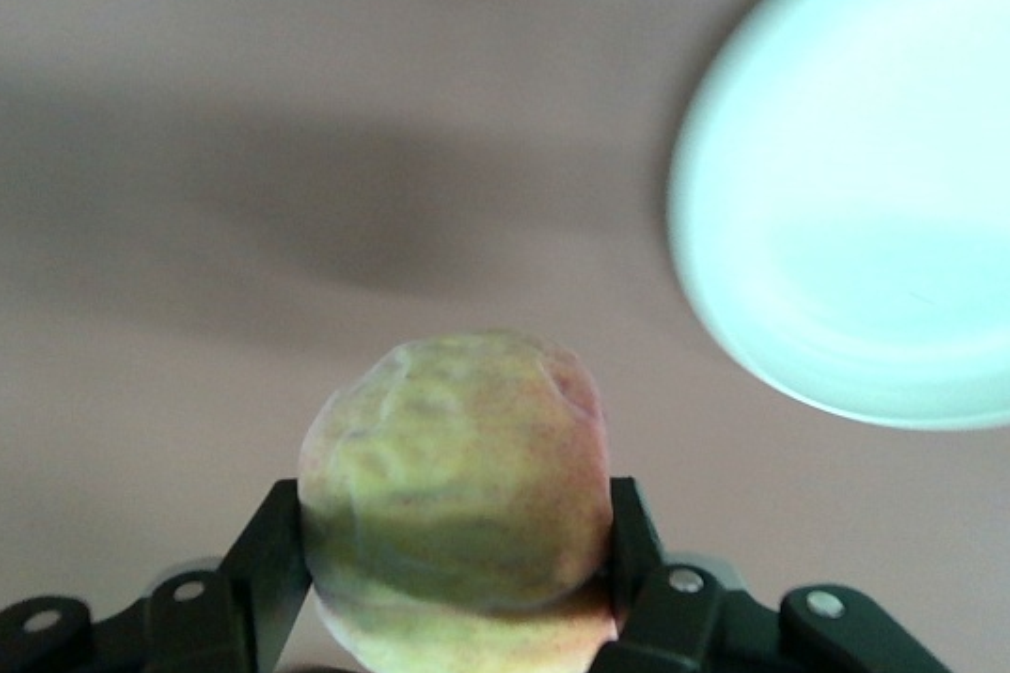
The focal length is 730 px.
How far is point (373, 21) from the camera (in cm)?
29.0
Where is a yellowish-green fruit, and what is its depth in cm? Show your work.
Position in the image: (456, 510)
Endpoints: (304, 515), (610, 510)
Span in the image = √((610 - 304)² + (515 - 510)²) = 306 px
Real span ≈ 5.9 cm
Depth = focal length × real span / span in the image = 730 × 5.9 / 306 = 14.1 cm
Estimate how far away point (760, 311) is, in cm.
32.0
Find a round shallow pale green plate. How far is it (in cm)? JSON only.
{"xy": [886, 187], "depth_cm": 29.2}
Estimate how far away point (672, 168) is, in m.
0.304
